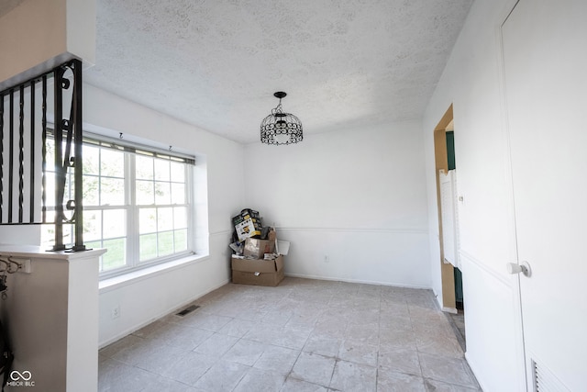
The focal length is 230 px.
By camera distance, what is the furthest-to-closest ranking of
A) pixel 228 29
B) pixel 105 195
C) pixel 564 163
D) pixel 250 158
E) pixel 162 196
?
pixel 250 158, pixel 162 196, pixel 105 195, pixel 228 29, pixel 564 163

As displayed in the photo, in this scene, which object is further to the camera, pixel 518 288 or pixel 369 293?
pixel 369 293

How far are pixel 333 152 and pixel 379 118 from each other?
0.87 metres

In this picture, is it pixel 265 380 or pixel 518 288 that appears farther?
pixel 265 380

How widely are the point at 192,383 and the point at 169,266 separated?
156cm

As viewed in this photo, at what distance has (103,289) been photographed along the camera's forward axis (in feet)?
7.18

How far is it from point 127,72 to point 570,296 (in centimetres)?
300

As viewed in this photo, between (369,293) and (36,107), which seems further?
(369,293)

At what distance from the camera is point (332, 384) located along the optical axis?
1645 mm

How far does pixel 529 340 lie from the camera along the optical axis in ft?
3.24

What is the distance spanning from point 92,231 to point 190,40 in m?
2.13

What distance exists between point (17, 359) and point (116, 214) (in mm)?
1606

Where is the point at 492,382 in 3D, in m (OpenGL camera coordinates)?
(1.23, -1.15, -1.41)

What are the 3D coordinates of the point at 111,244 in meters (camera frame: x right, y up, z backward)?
(-2.01, -0.54, -2.53)

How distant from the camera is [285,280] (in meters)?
3.91

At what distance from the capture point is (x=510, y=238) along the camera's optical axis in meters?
1.09

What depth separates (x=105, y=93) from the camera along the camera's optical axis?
2271 millimetres

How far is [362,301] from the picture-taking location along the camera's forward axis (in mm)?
3004

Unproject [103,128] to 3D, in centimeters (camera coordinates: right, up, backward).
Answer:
(-190, 67, -229)

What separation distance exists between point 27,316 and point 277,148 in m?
3.53

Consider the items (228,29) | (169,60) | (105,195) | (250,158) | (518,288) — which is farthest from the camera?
(250,158)

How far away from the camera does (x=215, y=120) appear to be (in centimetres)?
316

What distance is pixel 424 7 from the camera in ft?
4.61
